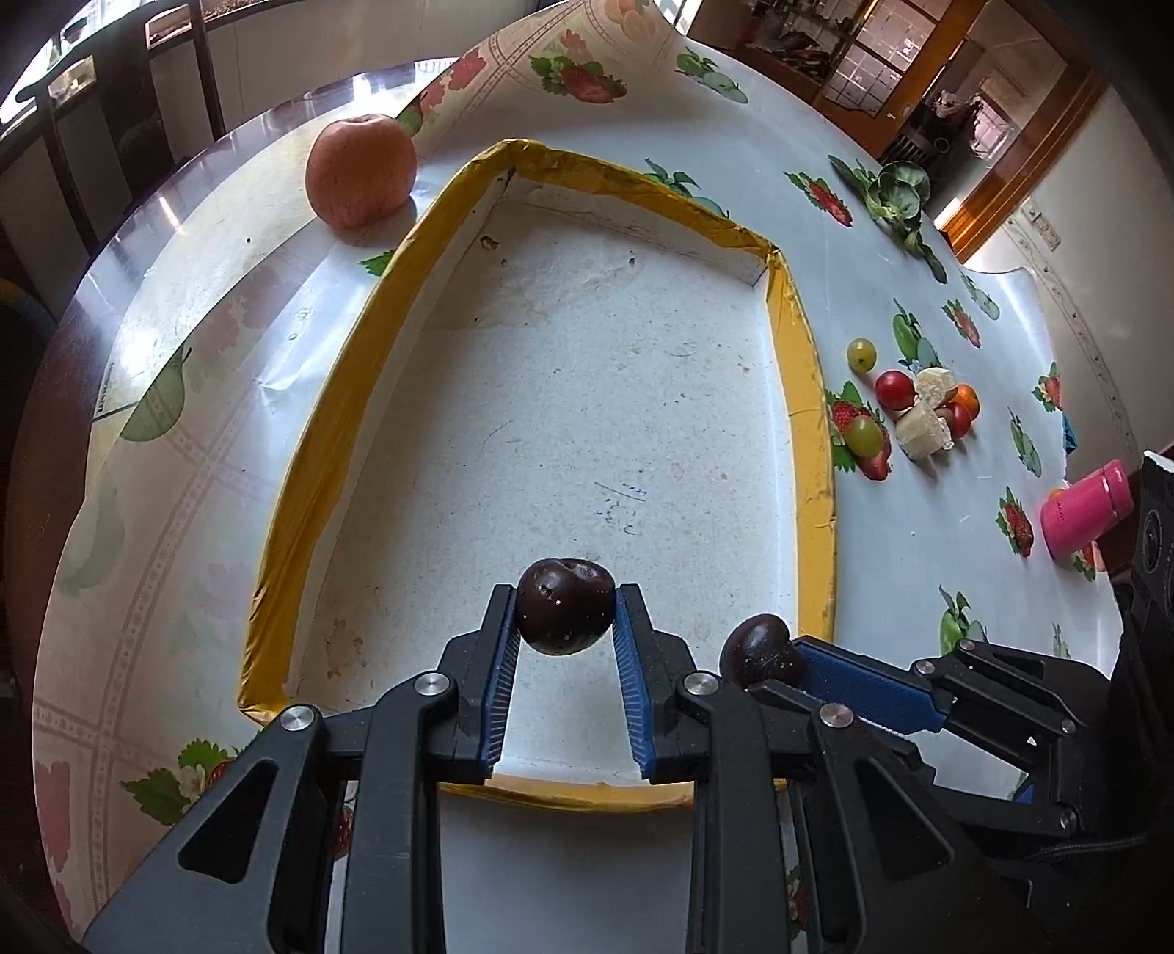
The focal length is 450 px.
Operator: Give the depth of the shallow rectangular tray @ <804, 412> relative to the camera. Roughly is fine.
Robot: 20 cm
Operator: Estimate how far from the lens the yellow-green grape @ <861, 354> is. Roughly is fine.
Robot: 26 cm
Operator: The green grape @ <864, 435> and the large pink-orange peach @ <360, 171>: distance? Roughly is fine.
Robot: 32 cm
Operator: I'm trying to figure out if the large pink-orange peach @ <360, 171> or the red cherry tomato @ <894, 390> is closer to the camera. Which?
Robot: The large pink-orange peach
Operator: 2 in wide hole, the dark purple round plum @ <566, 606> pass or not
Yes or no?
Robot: Yes
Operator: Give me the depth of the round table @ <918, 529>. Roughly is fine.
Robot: 23 cm
